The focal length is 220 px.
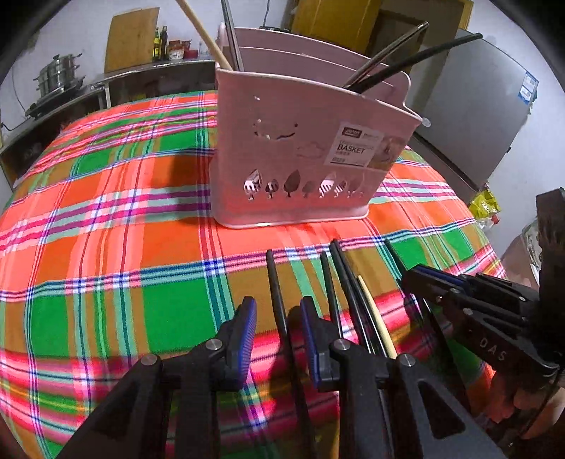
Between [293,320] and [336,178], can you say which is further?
[336,178]

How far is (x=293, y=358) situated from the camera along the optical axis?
0.112m

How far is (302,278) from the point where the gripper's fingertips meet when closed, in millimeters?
25

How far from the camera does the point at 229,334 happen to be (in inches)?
3.44

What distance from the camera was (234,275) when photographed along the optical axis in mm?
135

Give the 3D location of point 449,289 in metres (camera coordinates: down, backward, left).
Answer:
(0.030, -0.117, -0.121)

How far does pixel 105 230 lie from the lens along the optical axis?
127mm

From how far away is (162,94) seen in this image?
987 mm

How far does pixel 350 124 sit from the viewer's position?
11.1cm

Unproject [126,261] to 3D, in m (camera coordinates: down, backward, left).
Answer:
(0.010, -0.120, 0.104)

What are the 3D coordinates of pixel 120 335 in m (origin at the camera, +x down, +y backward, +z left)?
(0.052, -0.095, 0.094)

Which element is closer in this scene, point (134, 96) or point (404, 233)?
point (404, 233)

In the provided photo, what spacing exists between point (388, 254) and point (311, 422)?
14.6 cm

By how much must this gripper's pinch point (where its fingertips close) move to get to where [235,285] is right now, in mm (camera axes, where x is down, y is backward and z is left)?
(-11, -1, 27)

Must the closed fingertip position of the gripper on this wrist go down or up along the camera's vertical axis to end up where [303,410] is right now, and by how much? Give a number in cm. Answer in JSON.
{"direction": "down", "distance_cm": 5.6}

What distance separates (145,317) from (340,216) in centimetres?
17.0

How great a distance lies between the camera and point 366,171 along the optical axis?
0.496 ft

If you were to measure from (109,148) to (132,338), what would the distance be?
0.745 feet

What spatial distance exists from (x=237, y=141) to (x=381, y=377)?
129mm

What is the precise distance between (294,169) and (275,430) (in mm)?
158

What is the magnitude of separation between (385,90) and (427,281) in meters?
0.158

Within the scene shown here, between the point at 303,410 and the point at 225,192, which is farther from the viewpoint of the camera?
the point at 225,192

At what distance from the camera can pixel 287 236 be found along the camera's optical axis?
0.535 feet

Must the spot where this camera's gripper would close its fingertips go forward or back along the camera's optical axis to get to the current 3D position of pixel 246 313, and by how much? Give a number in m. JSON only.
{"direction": "back", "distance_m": 0.027}

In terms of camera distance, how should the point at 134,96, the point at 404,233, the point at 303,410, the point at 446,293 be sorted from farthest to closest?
the point at 134,96 → the point at 404,233 → the point at 446,293 → the point at 303,410

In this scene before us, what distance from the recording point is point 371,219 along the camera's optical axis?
197 mm

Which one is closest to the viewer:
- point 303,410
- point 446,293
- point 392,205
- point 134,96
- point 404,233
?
point 303,410
